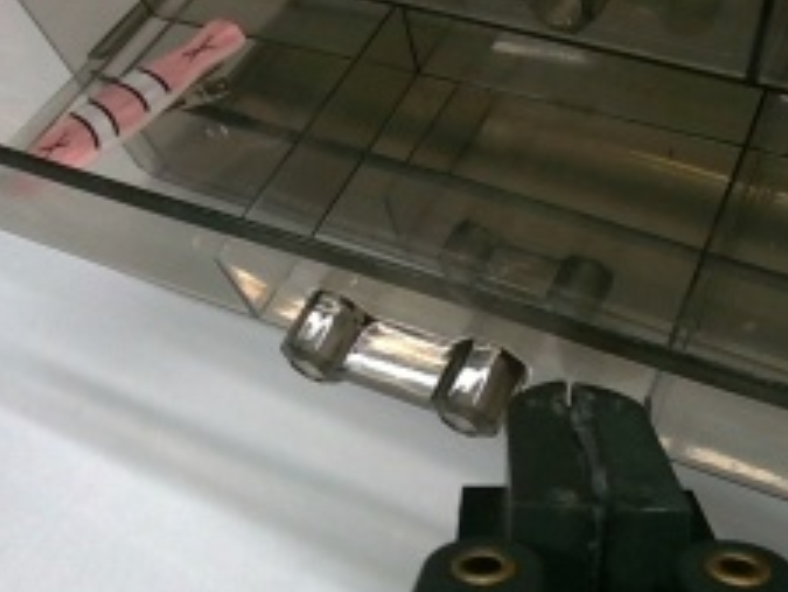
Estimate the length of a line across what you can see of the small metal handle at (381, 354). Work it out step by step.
Real size ≈ 3.2 cm
Endpoints: (290, 322), (508, 399)
Size in the image = √((508 - 290)² + (399 - 322)²) = 231 px
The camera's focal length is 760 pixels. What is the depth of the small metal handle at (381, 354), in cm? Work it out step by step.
Distance from the camera = focal length × real size / size in the image = 760 × 3.2 / 231 = 10.5 cm
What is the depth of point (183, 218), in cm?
9.8
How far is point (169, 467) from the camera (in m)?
0.166
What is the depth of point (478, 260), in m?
0.160
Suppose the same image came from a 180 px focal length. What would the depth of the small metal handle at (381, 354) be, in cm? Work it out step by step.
Distance from the camera = focal length × real size / size in the image = 180 × 3.2 / 231 = 2.5 cm
